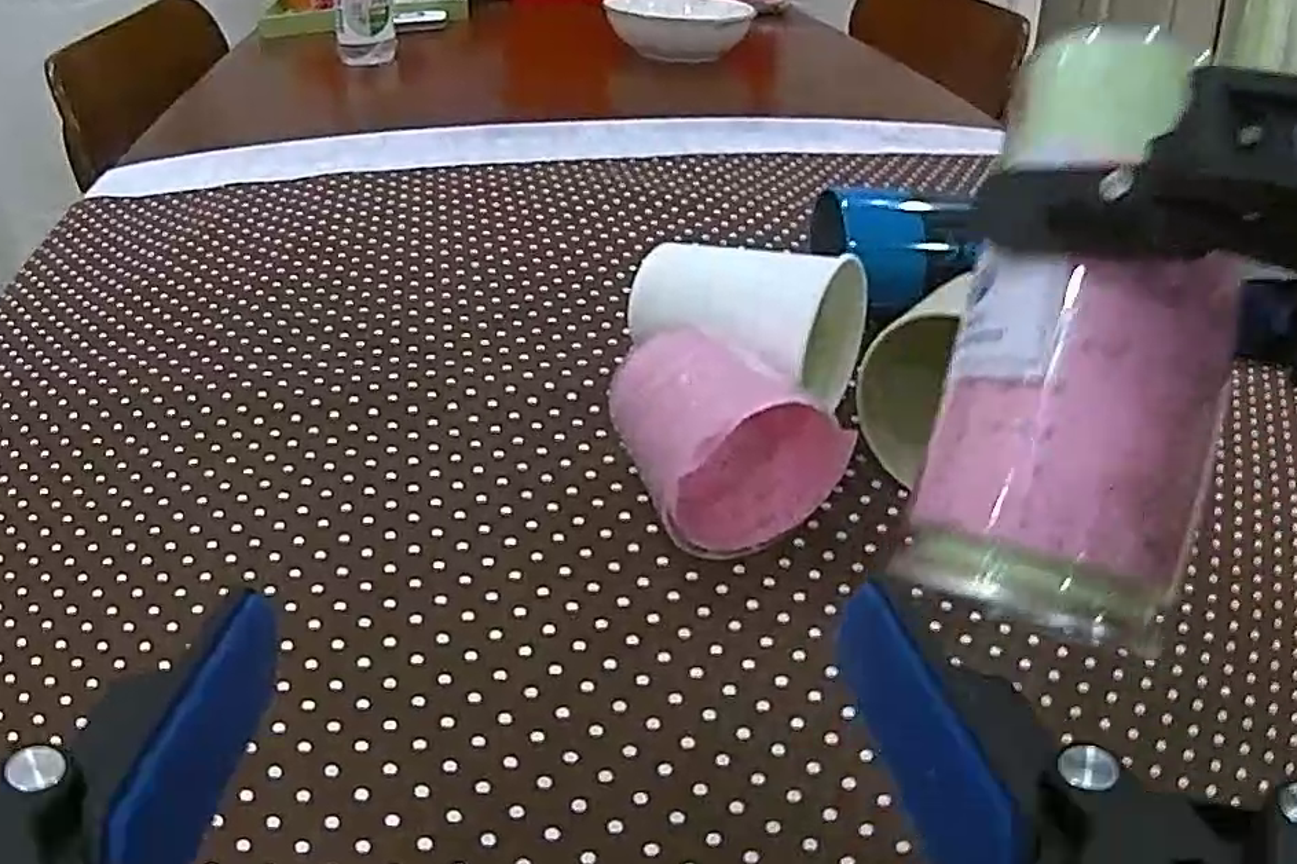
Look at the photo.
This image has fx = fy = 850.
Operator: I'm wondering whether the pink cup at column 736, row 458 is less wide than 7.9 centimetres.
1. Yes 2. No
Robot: 1
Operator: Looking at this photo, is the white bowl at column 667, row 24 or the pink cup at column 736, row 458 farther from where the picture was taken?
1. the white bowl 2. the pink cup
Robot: 1
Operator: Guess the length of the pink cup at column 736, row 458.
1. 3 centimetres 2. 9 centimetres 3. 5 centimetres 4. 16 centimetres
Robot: 2
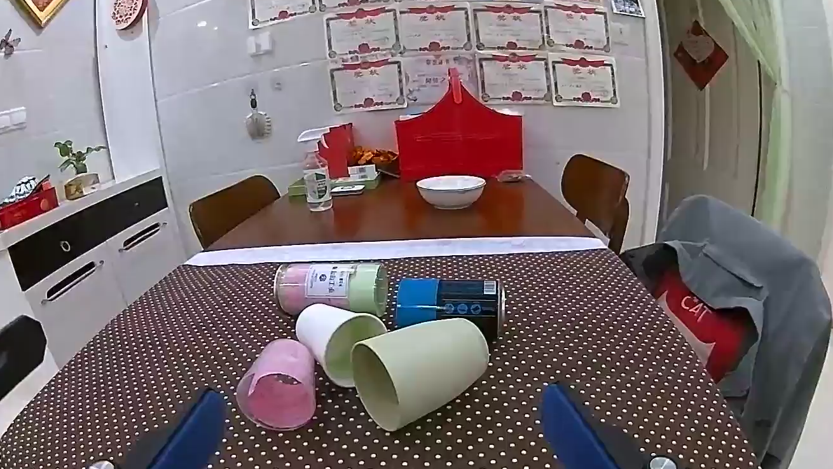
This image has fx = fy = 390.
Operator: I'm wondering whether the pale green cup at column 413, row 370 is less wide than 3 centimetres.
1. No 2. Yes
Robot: 1
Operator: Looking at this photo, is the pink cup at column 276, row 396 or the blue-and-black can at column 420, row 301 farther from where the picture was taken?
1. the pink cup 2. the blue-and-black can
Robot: 2
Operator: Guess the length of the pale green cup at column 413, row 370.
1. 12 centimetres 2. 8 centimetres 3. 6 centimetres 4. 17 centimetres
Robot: 1
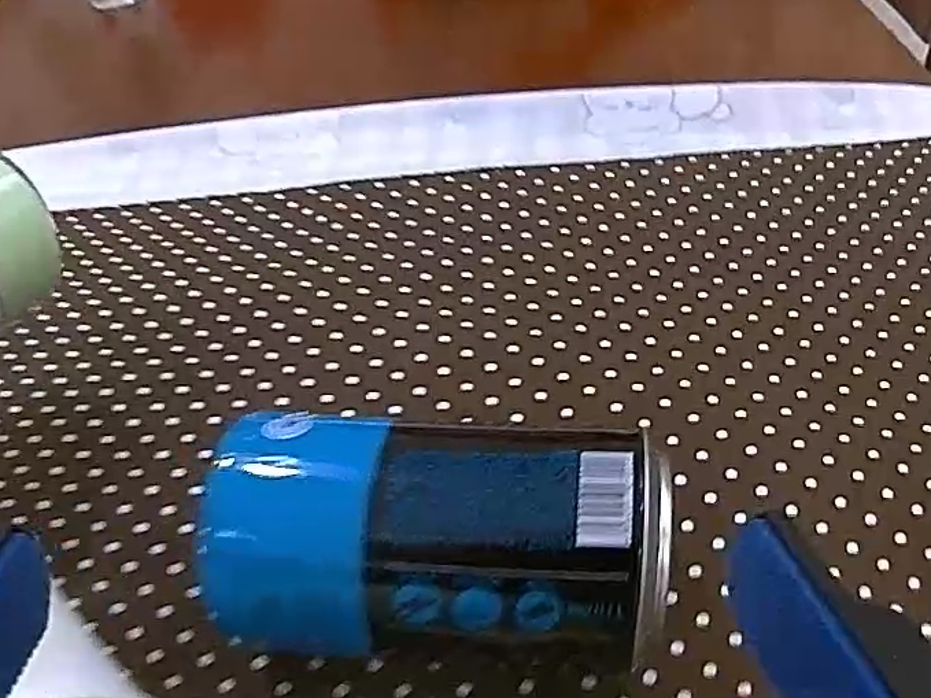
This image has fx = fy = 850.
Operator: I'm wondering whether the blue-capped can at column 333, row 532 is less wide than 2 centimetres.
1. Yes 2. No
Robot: 2
